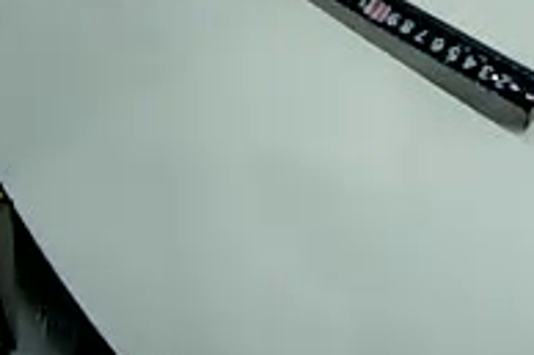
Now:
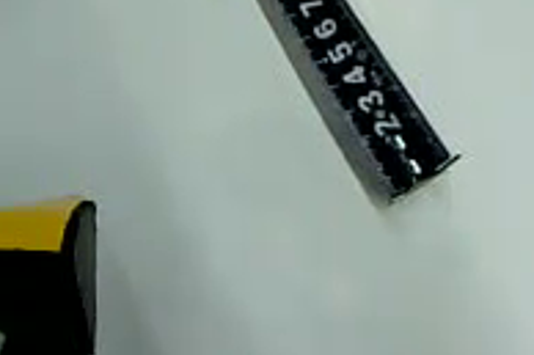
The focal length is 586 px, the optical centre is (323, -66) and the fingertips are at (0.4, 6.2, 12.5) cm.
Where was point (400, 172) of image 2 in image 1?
[524, 102]
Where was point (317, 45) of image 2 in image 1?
[438, 55]
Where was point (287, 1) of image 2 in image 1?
[406, 38]
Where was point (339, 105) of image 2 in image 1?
[471, 82]
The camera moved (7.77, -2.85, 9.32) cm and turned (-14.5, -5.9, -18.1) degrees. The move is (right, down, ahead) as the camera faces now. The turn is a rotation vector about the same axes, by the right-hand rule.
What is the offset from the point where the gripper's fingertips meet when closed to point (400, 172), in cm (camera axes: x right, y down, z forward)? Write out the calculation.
Match in image 1: (524, 102)
Lens distortion: noticeable, but triangulation still works here
Without the rotation = (524, 102) rotated by (14.5, 5.9, 18.1) degrees = (542, 17)
Shift in y = 17 - 172 = -155 px
Pixels from centre = 17 - (-66) = 83 px
Depth = (focal length · move down - pixels from centre · move ahead) / shift = (586 · (-2.85) - 83 · 9.32) / (-155) = (-1670.1 - 773.56) / (-155) = -2443.66 / (-155) = 15.8 cm
Right of the camera ≈ 2.2 cm
Down from the camera ≈ 6.8 cm
From the fingertips = (right, down, depth) - fingertips = (2.2, 6.8, 15.8) - (0.4, 6.2, 12.5) = (1.8, 0.6, 3.3) cm
Between the fingers? no
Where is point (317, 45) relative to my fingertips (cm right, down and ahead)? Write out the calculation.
Match in image 1: (438, 55)
Lens distortion: small
Without the rotation = (438, 55) rotated by (14.5, 5.9, 18.1) degrees = (477, -53)
Shift in x = 477 - 317 = 160 px
Pixels from centre = 477 - 323 = 154 px
Depth = (focal length · move right - pixels from centre · move ahead) / shift = (586 · 7.77 - 154 · 9.32) / 160 = (4553.22 - 1435.28) / 160 = 3117.94 / 160 = 19.5 cm
Right of the camera = (x - centre x) · depth / focal length = (317 - 323) · 19.5 / 586 = -0.2 cm
Down from the camera = (y - centre y) · depth / focal length = (45 - (-66)) · 19.5 / 586 = 3.7 cm
From the fingertips = (right, down, depth) - fingertips = (-0.2, 3.7, 19.5) - (0.4, 6.2, 12.5) = (-0.6, -2.5, 7.0) cm
Between the fingers? no
